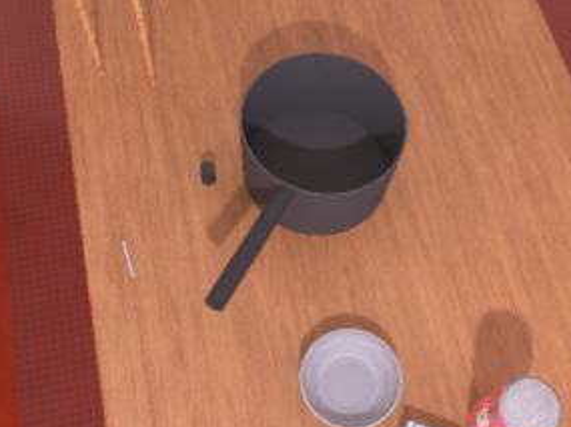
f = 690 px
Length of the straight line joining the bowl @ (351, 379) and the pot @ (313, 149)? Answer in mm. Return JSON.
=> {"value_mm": 315}
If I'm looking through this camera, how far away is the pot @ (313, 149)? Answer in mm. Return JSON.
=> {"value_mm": 939}
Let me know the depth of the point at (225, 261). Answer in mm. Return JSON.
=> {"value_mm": 865}
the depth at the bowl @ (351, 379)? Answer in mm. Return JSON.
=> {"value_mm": 801}
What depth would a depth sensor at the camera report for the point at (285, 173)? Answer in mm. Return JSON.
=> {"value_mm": 920}
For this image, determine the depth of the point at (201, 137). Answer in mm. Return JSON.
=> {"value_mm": 943}
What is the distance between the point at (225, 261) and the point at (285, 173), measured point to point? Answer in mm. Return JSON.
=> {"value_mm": 146}
